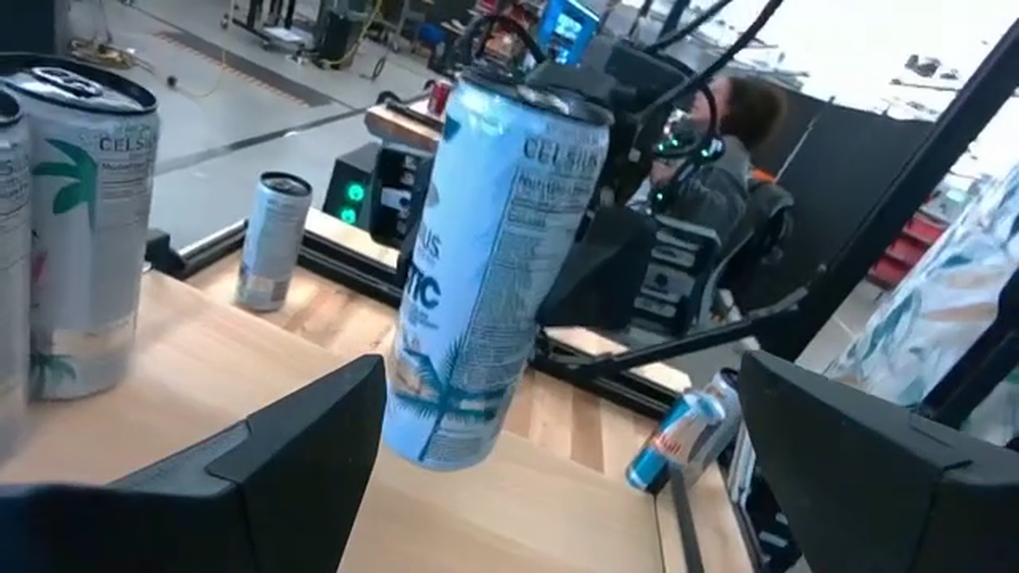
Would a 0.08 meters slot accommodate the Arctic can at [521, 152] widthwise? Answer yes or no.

Yes.

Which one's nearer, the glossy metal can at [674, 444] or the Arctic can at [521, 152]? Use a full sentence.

Looking at the glossy metal can at [674, 444] and the Arctic can at [521, 152], what sits nearer the lens is the Arctic can.

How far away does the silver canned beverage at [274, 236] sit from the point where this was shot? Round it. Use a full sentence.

The distance between the lens and the silver canned beverage at [274, 236] is 0.57 meters.

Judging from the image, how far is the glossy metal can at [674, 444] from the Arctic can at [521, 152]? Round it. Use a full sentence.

The 3D distance between the glossy metal can at [674, 444] and the Arctic can at [521, 152] comes to 0.49 meters.

